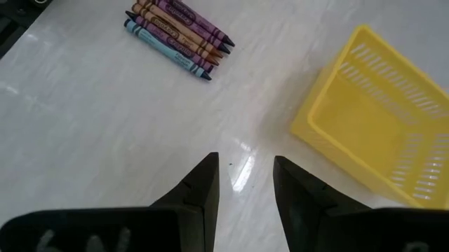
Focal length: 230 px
Tell me the sideways distance I'd have to cover to line up with the yellow tray @ (x=379, y=133). Tell me briefly.
It's 162 millimeters to the right.
What's the approach distance from the fingertips to the yellow tray @ (x=379, y=133)? Tell me briefly.
The yellow tray @ (x=379, y=133) is 142 millimeters ahead.
